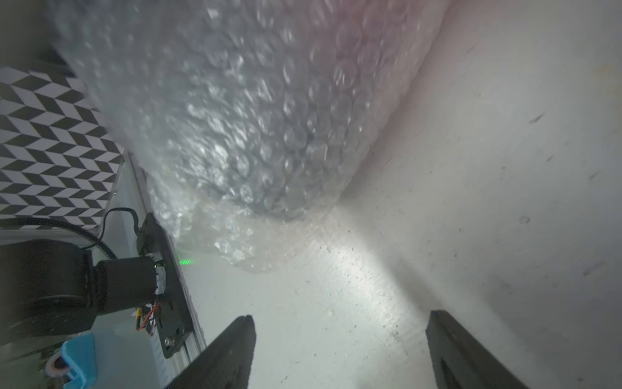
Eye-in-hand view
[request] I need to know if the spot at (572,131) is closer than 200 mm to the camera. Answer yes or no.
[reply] Yes.
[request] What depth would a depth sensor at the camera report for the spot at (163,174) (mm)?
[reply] 86 mm.
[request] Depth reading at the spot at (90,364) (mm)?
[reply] 457 mm.
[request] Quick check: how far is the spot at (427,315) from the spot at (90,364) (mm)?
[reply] 689 mm.
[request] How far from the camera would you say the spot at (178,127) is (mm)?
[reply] 77 mm.
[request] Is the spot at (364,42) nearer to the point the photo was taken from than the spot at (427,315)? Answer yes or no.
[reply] Yes.
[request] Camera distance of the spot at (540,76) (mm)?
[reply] 104 mm.
